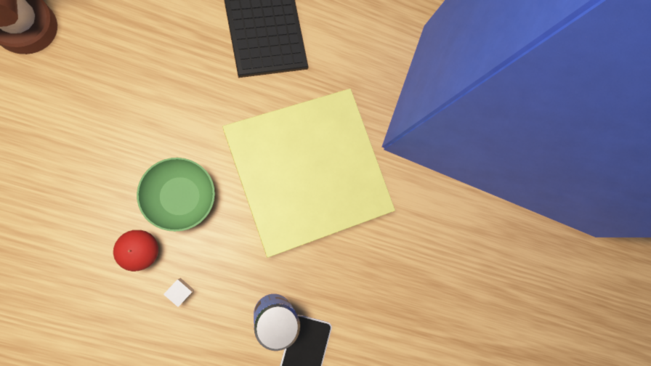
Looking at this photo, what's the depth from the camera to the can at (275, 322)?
Roughly 0.600 m
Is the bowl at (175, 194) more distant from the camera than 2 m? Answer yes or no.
No
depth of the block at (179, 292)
Roughly 0.669 m
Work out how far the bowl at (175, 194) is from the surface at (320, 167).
Roughly 0.251 m
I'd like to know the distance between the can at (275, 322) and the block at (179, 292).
Roughly 0.178 m
